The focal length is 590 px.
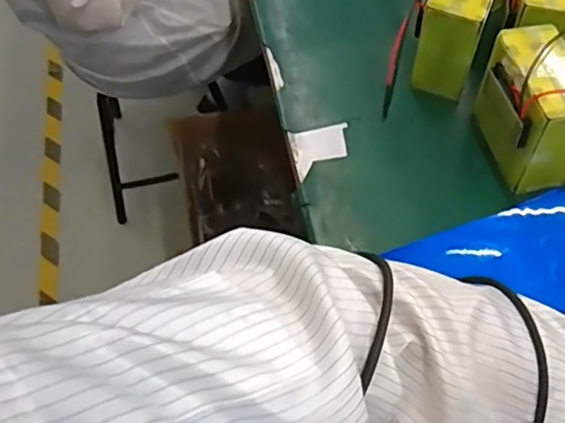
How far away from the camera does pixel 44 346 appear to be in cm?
21.0

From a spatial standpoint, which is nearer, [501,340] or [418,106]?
[501,340]

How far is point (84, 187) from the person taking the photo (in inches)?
61.67

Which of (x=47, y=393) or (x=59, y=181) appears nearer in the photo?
(x=47, y=393)

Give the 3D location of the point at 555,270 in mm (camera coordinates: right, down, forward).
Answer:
(289, 63, 602)

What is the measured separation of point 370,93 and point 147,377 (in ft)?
2.15

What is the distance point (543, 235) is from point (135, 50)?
0.74m

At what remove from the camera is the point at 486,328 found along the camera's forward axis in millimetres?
316

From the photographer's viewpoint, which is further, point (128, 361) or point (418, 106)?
point (418, 106)

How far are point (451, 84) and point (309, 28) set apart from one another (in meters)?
0.25

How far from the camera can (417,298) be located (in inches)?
12.16

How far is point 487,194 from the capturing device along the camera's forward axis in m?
0.69

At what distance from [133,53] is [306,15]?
0.33 meters

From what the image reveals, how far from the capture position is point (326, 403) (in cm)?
24.4

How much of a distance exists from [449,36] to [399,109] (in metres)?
0.12

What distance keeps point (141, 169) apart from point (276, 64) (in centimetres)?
99.6

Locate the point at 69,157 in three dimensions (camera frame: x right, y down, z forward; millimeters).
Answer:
(-550, -147, 1614)

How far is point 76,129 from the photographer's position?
1.61 m

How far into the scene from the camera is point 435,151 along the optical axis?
72.9 cm

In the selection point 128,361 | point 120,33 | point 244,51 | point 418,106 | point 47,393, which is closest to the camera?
point 47,393

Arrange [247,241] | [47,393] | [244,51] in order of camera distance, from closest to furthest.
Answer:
[47,393], [247,241], [244,51]

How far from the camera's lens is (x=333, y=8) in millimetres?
882

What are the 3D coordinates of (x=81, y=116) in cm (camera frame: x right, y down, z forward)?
(-52.2, -25.5, 160.6)
